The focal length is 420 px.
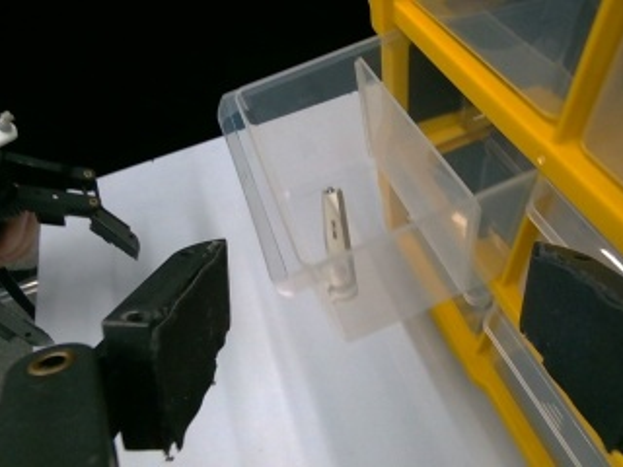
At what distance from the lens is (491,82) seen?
0.551ft

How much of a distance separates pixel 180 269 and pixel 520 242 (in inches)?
6.11

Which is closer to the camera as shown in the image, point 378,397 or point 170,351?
point 170,351

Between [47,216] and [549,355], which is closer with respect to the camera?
[549,355]

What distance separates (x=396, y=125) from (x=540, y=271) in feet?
0.462

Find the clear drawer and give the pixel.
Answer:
(351,209)

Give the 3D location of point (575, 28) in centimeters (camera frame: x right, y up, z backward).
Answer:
(8.1, 6.3, -12.5)

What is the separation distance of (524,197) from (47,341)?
11.68 inches

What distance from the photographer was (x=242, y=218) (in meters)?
0.442

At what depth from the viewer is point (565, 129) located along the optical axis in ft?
0.447

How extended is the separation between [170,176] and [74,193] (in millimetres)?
193

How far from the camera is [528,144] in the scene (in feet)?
0.498

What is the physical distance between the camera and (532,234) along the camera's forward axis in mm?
176

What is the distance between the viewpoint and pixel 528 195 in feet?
0.520

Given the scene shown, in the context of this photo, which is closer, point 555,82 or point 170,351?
point 170,351

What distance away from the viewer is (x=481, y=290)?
8.75 inches

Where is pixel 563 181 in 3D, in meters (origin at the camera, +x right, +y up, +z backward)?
(0.086, 0.018, -0.139)

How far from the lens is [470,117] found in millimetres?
284
